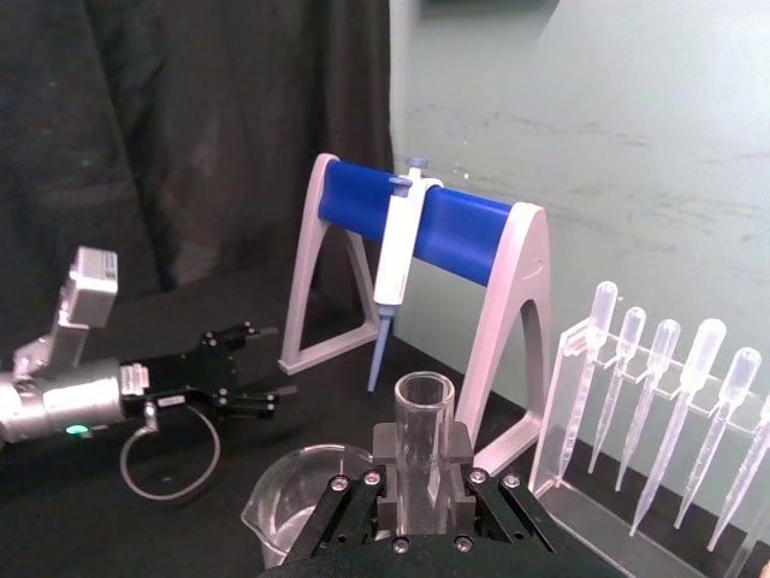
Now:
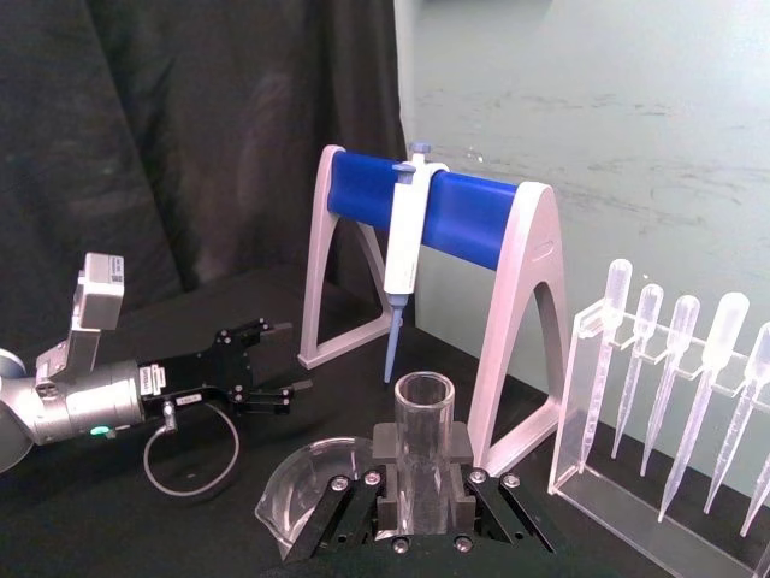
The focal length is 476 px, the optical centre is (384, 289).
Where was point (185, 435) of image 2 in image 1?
[161, 438]
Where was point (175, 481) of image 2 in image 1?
[150, 484]
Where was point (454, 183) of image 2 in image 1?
[448, 199]
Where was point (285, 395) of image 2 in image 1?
[270, 400]
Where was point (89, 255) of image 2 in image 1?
[82, 250]
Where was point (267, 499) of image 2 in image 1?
[254, 503]
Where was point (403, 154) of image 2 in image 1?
[391, 166]
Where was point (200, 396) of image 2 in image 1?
[183, 398]
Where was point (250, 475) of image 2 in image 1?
[229, 480]
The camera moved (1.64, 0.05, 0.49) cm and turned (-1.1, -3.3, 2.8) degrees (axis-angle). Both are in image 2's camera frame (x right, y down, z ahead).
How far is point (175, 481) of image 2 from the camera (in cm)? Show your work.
In image 1: (150, 484)
Lens distortion: small
With the camera's turn undone = (150, 484) rotated by (1.1, 3.3, -2.8) degrees = (194, 479)
Parallax in x = 194 - 175 = 19 px
Pixels from centre = 194 - 384 = -190 px
Depth = (focal length * move right - pixels from centre * move ahead) / parallax = (476 * 1.64 - (-190) * 0.49) / 19 = (780.64 - (-93.1)) / 19 = 873.74 / 19 = 46.0 cm
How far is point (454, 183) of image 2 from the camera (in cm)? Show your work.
In image 1: (448, 199)
Lens distortion: small
With the camera's turn undone = (448, 199) rotated by (1.1, 3.3, -2.8) degrees = (472, 185)
Parallax in x = 472 - 454 = 18 px
Pixels from centre = 472 - 384 = 88 px
Depth = (focal length * move right - pixels from centre * move ahead) / parallax = (476 * 1.64 - 88 * 0.49) / 18 = (780.64 - 43.12) / 18 = 737.52 / 18 = 41.0 cm
